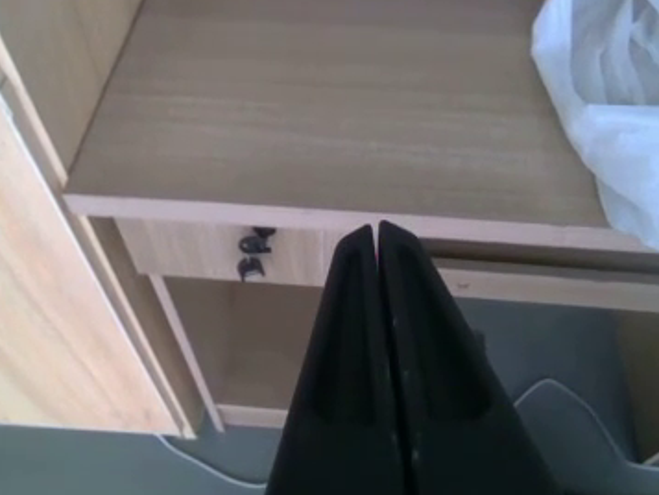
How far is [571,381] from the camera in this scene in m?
1.05

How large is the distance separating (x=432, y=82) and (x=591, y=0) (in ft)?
0.58

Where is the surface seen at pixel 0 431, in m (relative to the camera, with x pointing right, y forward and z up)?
(-0.560, 0.998, -0.313)

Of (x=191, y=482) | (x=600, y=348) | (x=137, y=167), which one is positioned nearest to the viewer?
(x=137, y=167)

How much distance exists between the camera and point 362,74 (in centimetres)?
55.0

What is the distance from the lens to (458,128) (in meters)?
0.51

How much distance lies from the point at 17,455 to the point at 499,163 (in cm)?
91.1

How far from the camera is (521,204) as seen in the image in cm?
46.4

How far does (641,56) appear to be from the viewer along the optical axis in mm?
565

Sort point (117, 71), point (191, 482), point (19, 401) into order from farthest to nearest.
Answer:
1. point (191, 482)
2. point (19, 401)
3. point (117, 71)

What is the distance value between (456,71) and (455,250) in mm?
163

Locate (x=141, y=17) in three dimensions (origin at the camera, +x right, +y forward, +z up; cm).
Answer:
(-18.5, 59.4, 22.5)

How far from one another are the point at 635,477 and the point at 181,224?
850 millimetres

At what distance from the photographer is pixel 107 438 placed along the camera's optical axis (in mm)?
991

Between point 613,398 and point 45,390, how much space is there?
0.90 m

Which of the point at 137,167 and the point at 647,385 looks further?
the point at 647,385

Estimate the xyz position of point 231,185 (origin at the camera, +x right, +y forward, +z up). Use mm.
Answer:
(-77, 471, 48)

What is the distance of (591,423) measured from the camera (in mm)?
1005

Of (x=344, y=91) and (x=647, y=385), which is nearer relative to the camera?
(x=344, y=91)

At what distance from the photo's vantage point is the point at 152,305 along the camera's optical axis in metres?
0.67

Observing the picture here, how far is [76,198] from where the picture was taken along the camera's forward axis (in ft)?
1.52

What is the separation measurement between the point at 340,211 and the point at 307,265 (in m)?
0.09

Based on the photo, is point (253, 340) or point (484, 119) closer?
point (484, 119)
